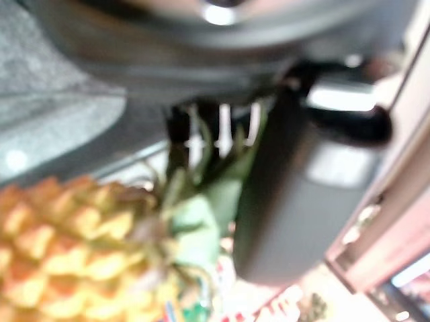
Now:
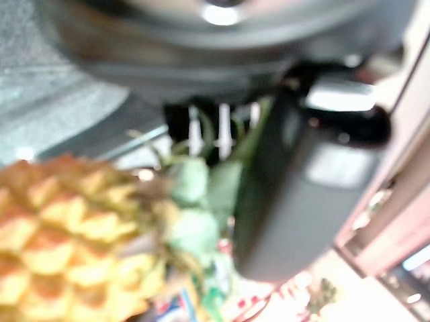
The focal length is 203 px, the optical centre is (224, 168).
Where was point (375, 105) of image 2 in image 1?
on the gripper
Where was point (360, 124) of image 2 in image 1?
on the gripper
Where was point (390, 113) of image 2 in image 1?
on the gripper
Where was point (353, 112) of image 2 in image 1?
on the gripper
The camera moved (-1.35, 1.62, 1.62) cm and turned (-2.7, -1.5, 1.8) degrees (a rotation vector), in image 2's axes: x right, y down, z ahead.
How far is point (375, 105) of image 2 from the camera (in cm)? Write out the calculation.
Same point in image 1: it moves with the camera, so can't triangulate
Estimated depth ≈ 5.6 cm
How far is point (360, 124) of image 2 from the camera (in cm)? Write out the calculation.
Same point in image 1: it moves with the camera, so can't triangulate
Estimated depth ≈ 5.6 cm
